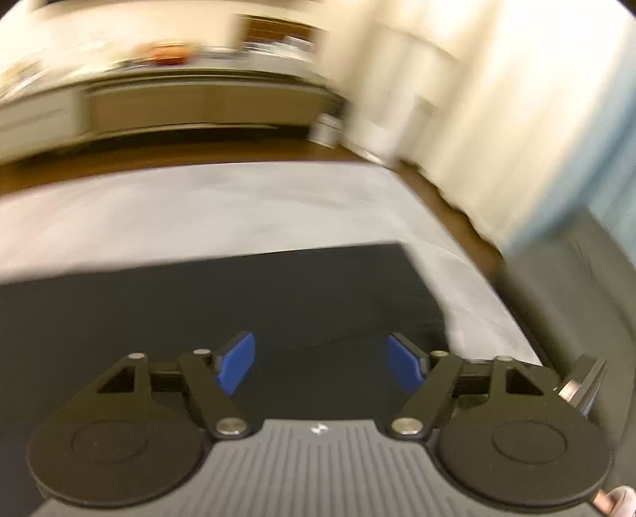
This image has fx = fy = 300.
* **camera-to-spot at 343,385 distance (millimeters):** 282
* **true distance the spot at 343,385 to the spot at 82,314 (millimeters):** 289
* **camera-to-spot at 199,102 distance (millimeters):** 995
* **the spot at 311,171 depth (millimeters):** 530
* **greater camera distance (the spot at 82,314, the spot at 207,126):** spot at 207,126
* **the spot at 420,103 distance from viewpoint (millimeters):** 1368
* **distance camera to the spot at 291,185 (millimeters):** 482
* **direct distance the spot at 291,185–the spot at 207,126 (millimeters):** 901
